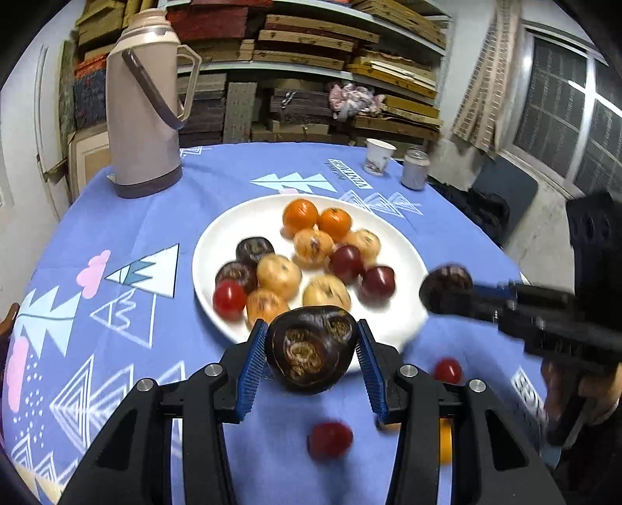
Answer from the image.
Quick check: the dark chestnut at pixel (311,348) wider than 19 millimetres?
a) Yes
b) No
a
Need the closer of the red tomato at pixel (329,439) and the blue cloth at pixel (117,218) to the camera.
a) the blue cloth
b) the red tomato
b
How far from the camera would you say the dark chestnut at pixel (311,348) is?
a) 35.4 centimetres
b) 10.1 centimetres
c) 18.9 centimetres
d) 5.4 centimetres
b
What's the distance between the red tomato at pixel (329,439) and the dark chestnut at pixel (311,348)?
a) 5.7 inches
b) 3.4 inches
b
